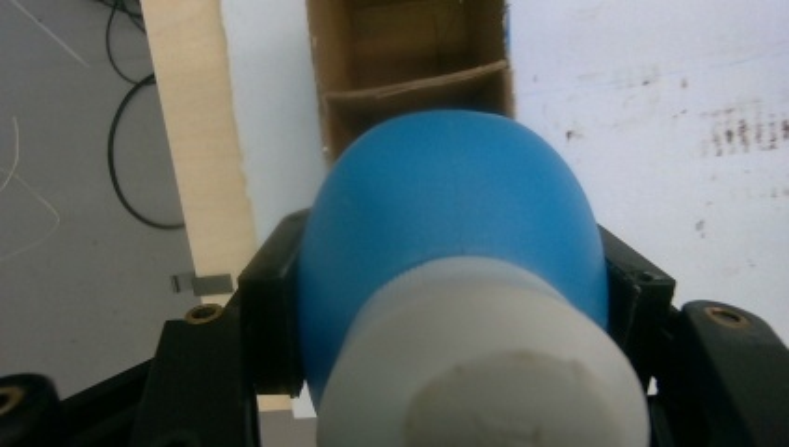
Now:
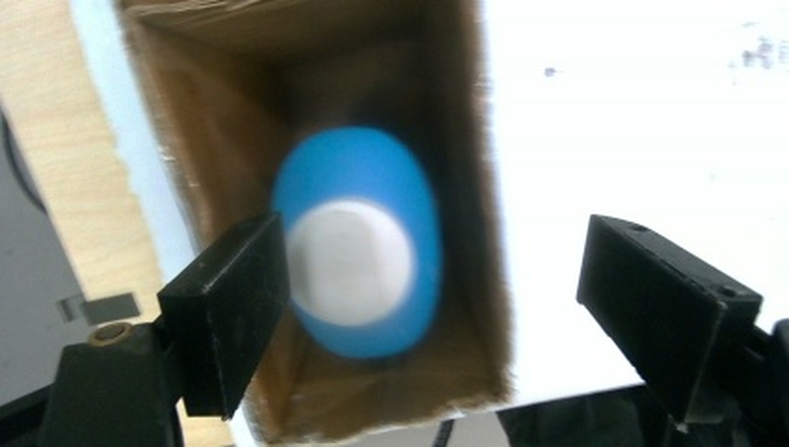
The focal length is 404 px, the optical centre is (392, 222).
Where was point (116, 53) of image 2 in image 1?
[251, 96]
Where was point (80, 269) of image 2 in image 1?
[196, 251]
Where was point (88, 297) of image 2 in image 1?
[197, 273]
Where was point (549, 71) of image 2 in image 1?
[570, 133]
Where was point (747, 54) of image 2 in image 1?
[729, 133]
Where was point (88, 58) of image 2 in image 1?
[231, 99]
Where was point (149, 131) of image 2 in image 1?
[266, 153]
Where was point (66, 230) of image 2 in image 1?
[191, 220]
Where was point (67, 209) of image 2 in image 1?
[196, 205]
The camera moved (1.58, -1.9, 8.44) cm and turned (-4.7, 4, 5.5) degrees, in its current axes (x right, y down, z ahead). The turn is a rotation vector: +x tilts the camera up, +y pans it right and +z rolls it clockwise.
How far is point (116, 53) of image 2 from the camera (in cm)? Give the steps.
In image 1: (251, 96)
Lens distortion: small
With the camera's turn undone = (251, 96) rotated by (4.7, -4, -5.5) degrees = (200, 71)
Parallax in x = 200 - 116 = 84 px
Pixels from centre = 200 - 392 = -192 px
Depth = (focal length * move right - pixels from centre * move ahead) / parallax = (404 * 1.58 - (-192) * 8.44) / 84 = (638.32 - (-1620.48)) / 84 = 2258.8 / 84 = 26.9 cm
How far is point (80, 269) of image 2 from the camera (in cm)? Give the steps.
In image 1: (196, 251)
Lens distortion: small
With the camera's turn undone = (196, 251) rotated by (4.7, -4, -5.5) degrees = (163, 239)
Parallax in x = 163 - 80 = 83 px
Pixels from centre = 163 - 392 = -229 px
Depth = (focal length * move right - pixels from centre * move ahead) / parallax = (404 * 1.58 - (-229) * 8.44) / 83 = (638.32 - (-1932.76)) / 83 = 2571.08 / 83 = 31.0 cm
